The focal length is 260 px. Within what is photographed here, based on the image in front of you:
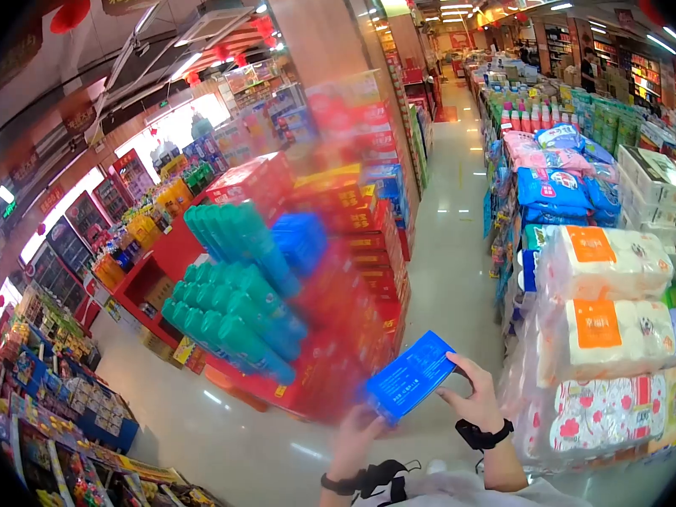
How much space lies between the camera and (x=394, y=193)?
1.712m

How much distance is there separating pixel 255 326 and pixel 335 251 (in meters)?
0.359

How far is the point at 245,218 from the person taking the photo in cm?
55.4

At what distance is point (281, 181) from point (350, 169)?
0.319 meters

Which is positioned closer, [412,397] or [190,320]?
[412,397]

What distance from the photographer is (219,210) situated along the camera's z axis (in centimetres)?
59.3

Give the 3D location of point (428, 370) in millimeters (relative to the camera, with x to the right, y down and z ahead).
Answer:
(125, 163, 321)

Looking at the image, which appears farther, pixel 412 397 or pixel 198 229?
pixel 198 229

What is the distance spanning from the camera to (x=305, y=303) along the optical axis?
2.313ft

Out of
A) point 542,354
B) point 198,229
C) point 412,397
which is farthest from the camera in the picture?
point 198,229

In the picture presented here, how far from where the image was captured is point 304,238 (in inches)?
28.06

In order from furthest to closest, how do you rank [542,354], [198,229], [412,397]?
1. [198,229]
2. [542,354]
3. [412,397]

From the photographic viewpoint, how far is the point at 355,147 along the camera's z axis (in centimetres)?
159.8

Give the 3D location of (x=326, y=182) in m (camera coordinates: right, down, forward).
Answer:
(-0.049, -0.308, 1.097)

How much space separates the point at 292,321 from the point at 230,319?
0.668 feet

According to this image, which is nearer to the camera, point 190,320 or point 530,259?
point 190,320

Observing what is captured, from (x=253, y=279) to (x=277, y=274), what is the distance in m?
0.085

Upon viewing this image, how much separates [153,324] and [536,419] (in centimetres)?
281.5

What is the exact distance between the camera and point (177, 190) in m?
2.068

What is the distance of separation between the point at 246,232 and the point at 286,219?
0.716ft

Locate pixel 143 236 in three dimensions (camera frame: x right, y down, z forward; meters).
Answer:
(-1.673, -0.143, 1.774)

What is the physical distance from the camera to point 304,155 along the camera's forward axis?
162.6 cm

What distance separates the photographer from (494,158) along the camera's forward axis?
1.572 metres
